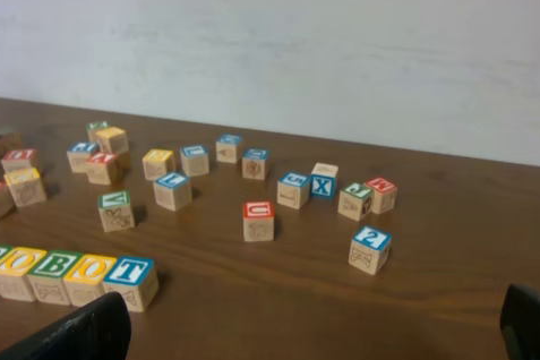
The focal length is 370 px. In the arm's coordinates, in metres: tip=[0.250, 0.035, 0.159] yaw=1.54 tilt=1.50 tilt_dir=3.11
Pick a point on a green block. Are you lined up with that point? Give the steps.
Green block: at (58, 260)
Going straight down, the gripper lands: below the picture
Gap right in the picture ≈ -0.201 m
Gap up in the picture ≈ 0.166 m
Picture right, in the arm's axes = (cos(yaw), sin(yaw)) = (cos(1.54), sin(1.54)) = (0.031, 1.000)
Picture up, in the arm's axes = (-sin(yaw), cos(yaw)) = (-1.000, 0.031)
Move = gap right · picture right + gap up · picture up = -0.201 · (0.031, 1.000) + 0.166 · (-1.000, 0.031) = (-0.172, -0.196) m
Target = tip + move = (0.250, 0.035) + (-0.172, -0.196) = (0.078, -0.161) m
Distance to move = √((-0.172)² + (-0.196)²) = 0.261 m
Lined up (within 0.02 m)? 0.261 ≥ 0.02, so no
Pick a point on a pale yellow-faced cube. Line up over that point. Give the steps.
Pale yellow-faced cube: at (10, 270)
Going straight down, the gripper lands: below the picture
Gap right in the picture ≈ -0.232 m
Gap up in the picture ≈ 0.153 m
Picture right, in the arm's axes = (cos(yaw), sin(yaw)) = (cos(1.54), sin(1.54)) = (0.031, 1.000)
Picture up, in the arm's axes = (-sin(yaw), cos(yaw)) = (-1.000, 0.031)
Move = gap right · picture right + gap up · picture up = -0.232 · (0.031, 1.000) + 0.153 · (-1.000, 0.031) = (-0.160, -0.227) m
Target = tip + move = (0.250, 0.035) + (-0.160, -0.227) = (0.090, -0.192) m
Distance to move = √((-0.160)² + (-0.227)²) = 0.278 m
Already lined up (within 0.02 m)? 0.278 ≥ 0.02, so no
